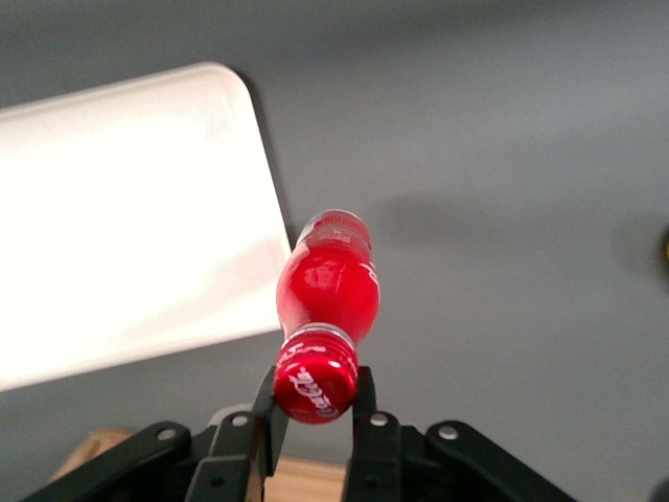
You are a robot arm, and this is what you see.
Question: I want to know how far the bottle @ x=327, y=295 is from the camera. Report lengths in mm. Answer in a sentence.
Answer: The image puts the bottle @ x=327, y=295 at a depth of 173 millimetres.

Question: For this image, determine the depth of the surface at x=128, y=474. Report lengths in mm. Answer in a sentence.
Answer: The estimated depth of the surface at x=128, y=474 from the camera is 92 millimetres.

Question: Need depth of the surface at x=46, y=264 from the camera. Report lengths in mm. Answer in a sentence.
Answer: From the viewpoint of this photo, the surface at x=46, y=264 is 403 millimetres away.

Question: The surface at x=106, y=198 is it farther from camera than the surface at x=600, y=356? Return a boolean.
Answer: False

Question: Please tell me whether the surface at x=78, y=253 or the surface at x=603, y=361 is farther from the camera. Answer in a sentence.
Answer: From the camera's viewpoint, the farther of the surface at x=78, y=253 and the surface at x=603, y=361 is the surface at x=603, y=361.

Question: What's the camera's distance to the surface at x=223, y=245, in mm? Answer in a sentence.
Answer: The surface at x=223, y=245 appears at a camera distance of 409 millimetres.

